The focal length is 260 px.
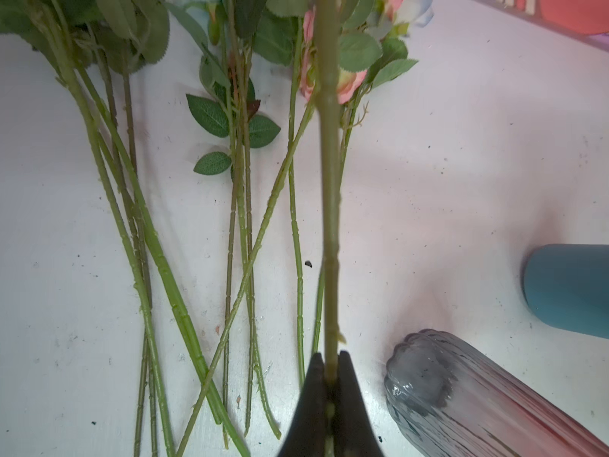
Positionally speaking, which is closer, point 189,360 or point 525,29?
point 189,360

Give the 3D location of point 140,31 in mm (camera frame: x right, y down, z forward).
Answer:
(-139, -158, 227)

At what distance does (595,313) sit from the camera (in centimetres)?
24.5

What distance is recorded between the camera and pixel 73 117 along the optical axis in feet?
0.757

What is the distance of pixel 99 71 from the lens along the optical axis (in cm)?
22.8

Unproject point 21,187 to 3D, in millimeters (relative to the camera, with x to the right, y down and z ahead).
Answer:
(-223, -31, 220)

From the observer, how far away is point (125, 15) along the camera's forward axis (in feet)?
0.676

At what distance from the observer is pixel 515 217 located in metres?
0.317

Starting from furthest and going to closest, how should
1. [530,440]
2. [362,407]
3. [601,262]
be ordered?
[601,262] > [530,440] > [362,407]

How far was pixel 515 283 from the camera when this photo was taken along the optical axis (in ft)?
1.013

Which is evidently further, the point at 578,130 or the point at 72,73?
the point at 578,130

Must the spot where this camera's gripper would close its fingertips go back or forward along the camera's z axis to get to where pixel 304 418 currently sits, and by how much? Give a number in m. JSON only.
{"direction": "back", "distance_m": 0.029}

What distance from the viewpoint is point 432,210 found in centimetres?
29.3

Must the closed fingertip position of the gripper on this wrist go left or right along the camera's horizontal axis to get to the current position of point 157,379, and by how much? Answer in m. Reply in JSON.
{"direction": "left", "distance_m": 0.129}

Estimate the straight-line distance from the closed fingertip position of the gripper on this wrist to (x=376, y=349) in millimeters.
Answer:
197

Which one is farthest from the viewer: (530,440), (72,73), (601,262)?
(601,262)

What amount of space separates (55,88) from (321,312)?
29.6 cm

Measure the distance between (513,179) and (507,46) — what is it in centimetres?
18.3

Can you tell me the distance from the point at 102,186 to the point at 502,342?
45.1 cm

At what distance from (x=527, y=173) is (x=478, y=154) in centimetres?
8.5

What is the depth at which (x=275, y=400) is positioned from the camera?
245 millimetres

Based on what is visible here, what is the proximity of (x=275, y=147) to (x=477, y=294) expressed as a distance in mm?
285

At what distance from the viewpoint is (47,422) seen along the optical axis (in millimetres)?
212

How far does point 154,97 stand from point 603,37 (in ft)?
2.299

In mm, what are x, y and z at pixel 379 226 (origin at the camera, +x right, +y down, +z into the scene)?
(84, -2, 278)

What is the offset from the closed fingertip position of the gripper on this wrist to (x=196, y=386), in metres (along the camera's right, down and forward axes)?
(-0.101, 0.080, 0.137)

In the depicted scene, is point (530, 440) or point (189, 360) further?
point (189, 360)
